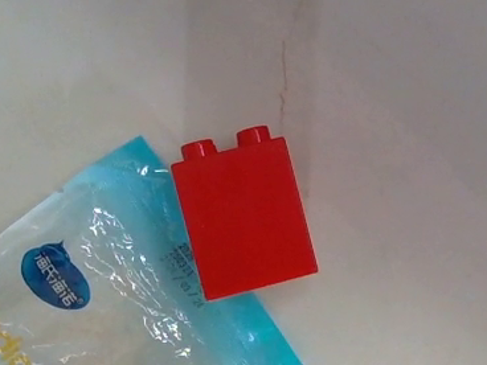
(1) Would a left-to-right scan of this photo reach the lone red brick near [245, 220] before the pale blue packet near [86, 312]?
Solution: no
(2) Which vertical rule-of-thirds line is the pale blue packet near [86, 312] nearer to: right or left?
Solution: left
